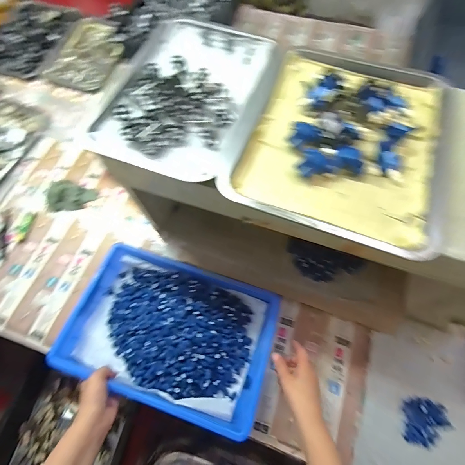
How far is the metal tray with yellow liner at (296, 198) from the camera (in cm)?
36.2
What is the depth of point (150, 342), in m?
0.469
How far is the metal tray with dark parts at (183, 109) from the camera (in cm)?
41.2
